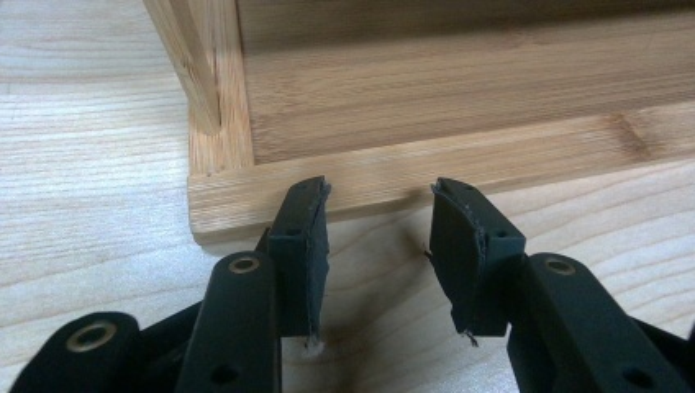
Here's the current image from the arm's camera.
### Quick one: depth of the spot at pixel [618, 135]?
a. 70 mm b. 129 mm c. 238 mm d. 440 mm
b.

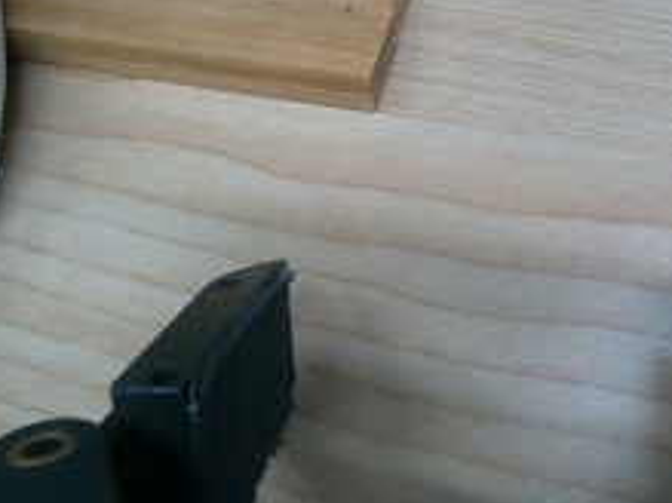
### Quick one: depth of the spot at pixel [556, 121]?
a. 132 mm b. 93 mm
a.

